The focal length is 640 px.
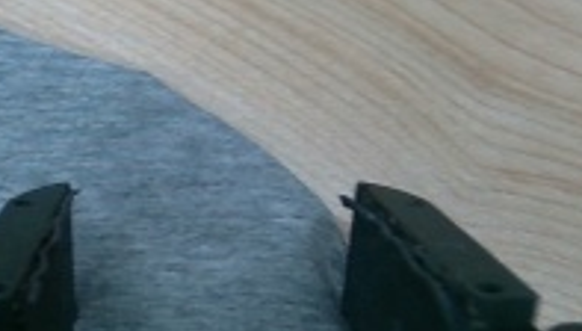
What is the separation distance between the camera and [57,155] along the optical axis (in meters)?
0.11

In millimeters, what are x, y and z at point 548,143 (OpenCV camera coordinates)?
(46, -4, 129)

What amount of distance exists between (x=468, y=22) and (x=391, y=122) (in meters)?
0.03

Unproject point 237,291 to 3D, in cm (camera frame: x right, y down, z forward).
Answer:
(-0.9, 2.0, 10.4)

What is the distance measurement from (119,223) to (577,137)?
0.09m

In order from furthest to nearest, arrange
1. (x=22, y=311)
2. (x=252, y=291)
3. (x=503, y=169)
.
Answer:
(x=503, y=169), (x=252, y=291), (x=22, y=311)

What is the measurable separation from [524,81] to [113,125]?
0.08 metres

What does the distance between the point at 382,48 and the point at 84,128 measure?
0.193 ft

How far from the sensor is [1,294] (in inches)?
2.43

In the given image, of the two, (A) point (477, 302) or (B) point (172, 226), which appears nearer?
(A) point (477, 302)

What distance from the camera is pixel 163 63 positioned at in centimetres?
12.3

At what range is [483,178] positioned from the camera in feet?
0.41

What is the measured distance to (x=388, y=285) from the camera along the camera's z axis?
8.4 cm

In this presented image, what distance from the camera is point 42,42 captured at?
12.1 centimetres

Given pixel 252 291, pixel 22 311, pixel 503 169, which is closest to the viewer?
pixel 22 311

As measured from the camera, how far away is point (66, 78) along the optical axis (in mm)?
112

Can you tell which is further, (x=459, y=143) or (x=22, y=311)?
(x=459, y=143)

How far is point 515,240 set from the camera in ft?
0.40

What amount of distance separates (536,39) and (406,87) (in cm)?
2.7

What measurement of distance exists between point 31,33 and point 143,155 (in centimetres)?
3.7

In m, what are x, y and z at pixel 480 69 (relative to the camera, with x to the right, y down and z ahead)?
(0.034, -0.018, 0.131)

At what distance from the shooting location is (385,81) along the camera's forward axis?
0.421 feet

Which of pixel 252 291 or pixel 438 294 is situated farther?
pixel 252 291
